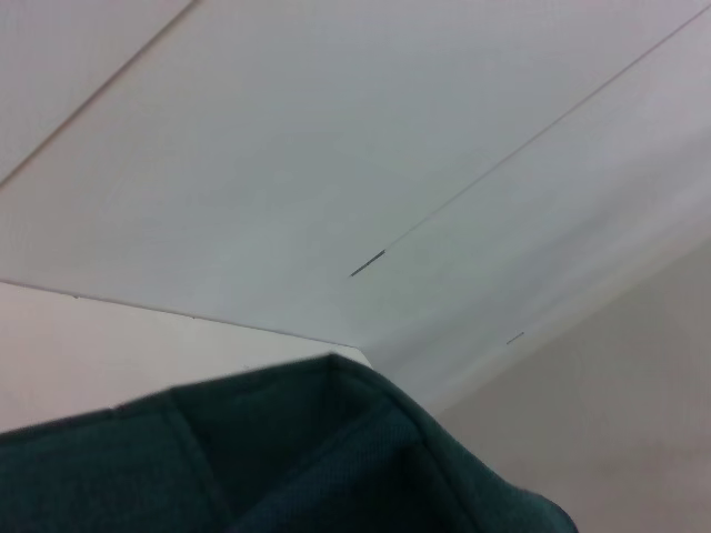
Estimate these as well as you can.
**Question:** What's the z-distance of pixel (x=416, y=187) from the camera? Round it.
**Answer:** 0.57 m.

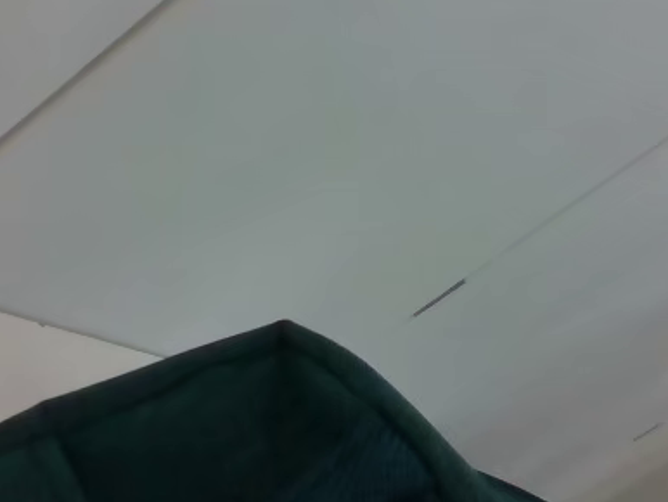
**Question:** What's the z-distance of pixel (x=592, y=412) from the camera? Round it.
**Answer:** 1.13 m.

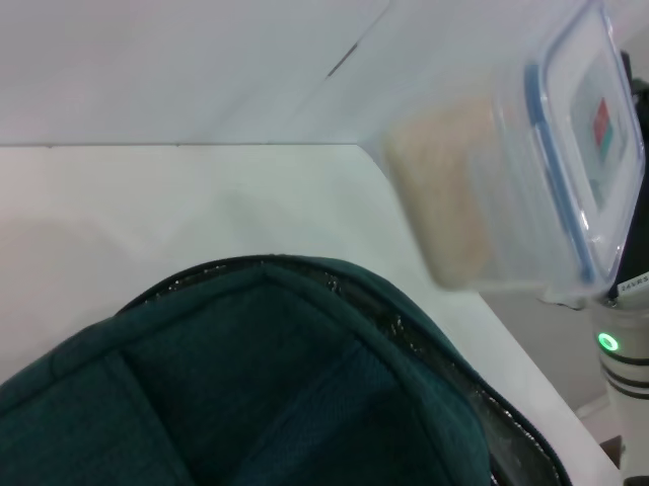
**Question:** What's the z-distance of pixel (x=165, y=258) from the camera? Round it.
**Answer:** 0.46 m.

